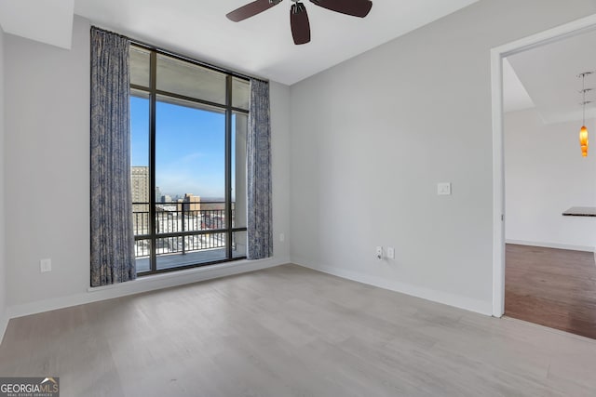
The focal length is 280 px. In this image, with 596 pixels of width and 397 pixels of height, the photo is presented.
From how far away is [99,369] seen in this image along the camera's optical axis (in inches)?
70.1

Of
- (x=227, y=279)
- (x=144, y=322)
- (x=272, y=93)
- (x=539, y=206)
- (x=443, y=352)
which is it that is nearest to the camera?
(x=443, y=352)

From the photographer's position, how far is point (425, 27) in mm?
3039

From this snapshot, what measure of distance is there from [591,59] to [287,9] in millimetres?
3771

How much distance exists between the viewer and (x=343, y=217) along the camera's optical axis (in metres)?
3.92

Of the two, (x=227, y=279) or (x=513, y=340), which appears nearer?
(x=513, y=340)

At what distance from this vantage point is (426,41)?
3.04 metres

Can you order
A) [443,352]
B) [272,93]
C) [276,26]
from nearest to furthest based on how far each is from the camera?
[443,352], [276,26], [272,93]

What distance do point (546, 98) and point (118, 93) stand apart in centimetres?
651

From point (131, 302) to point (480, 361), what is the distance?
3.13 metres

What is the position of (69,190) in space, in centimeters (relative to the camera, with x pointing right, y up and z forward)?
(-228, 8, 280)

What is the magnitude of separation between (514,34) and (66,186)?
14.5 ft

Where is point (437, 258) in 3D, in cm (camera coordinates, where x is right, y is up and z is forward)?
(147, -64, 296)

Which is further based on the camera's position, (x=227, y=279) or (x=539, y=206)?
(x=539, y=206)

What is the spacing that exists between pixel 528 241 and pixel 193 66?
749 cm

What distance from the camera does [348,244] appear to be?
384 cm

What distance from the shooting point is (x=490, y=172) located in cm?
260

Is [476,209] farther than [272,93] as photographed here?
No

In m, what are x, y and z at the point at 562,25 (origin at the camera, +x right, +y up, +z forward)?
(2.10, 1.38, 2.24)

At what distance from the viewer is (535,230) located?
616cm

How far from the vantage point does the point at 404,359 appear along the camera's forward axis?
75.1 inches

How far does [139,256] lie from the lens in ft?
12.2

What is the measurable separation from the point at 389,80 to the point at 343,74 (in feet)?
2.50
